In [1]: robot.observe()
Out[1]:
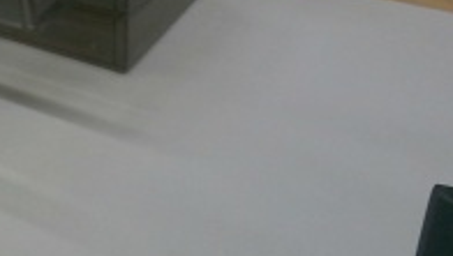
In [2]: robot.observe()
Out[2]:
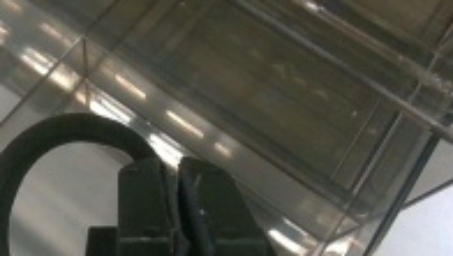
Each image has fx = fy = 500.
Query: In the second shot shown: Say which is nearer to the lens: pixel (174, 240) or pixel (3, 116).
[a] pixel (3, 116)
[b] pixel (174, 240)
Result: [b]
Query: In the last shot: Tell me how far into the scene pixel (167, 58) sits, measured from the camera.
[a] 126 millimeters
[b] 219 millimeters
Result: [b]
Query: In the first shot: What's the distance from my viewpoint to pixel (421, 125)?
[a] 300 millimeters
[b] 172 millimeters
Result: [a]
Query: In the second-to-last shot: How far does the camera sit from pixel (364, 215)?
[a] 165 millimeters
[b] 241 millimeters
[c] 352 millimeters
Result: [b]
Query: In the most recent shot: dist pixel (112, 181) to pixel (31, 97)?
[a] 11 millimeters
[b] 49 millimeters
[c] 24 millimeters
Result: [b]
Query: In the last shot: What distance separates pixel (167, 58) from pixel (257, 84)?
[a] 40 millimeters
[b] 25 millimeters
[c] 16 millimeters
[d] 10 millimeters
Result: [a]
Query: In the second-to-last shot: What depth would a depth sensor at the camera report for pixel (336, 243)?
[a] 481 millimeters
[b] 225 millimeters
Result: [b]
